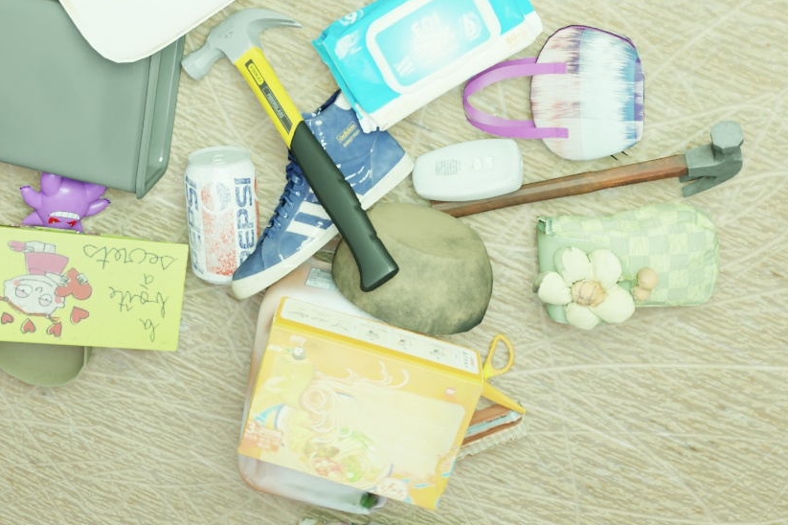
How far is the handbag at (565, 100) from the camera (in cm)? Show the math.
Opposite edges: (462, 94), (644, 94)
Real size across the line of sight: about 18.0 cm
Size in pixels = 644 - 462 = 182 px
Focal length: about 880 px
Depth = focal length * real size / size in pixels = 880 * 18.0 / 182 = 87.0 cm
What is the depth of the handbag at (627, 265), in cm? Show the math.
Opposite edges: (535, 277), (718, 257)
Real size across the line of sight: about 18.6 cm
Size in pixels = sqrt((718 - 535)^2 + (277 - 257)^2) = 184 px
Depth = focal length * real size / size in pixels = 880 * 18.6 / 184 = 89.0 cm
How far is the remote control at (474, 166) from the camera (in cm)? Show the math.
Opposite edges: (411, 179), (523, 163)
Real size across the line of sight: about 11.6 cm
Size in pixels = sqrt((523 - 411)^2 + (179 - 163)^2) = 113 px
Depth = focal length * real size / size in pixels = 880 * 11.6 / 113 = 90.3 cm
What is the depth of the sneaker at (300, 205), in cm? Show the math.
Opposite edges: (230, 287), (401, 146)
Real size across the line of sight: about 22.8 cm
Size in pixels = sqrt((401 - 230)^2 + (287 - 146)^2) = 222 px
Depth = focal length * real size / size in pixels = 880 * 22.8 / 222 = 90.4 cm
